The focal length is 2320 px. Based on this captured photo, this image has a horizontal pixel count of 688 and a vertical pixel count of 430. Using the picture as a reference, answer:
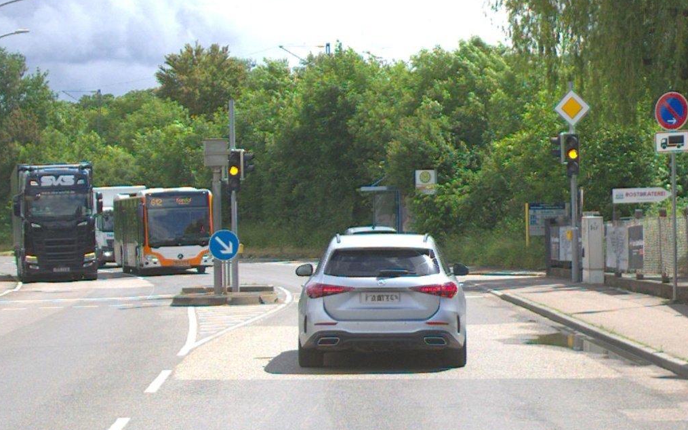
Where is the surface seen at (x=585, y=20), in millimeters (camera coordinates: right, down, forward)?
(5607, -4485, 54066)

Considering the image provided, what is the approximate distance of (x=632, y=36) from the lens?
52583mm

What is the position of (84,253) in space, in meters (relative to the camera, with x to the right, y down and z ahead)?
(-8.68, 1.30, 77.75)

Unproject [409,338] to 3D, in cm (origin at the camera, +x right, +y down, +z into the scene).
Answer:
(66, 125, 2362)

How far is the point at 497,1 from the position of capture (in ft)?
184

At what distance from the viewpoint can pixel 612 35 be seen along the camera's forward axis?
5324cm

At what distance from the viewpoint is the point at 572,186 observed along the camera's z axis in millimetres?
76365

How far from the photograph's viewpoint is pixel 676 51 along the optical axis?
196 feet

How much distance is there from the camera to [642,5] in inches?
2072

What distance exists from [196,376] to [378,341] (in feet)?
6.62

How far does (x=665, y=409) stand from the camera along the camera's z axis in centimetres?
1996

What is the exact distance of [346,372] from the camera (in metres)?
24.5

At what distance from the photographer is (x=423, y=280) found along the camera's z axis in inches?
936
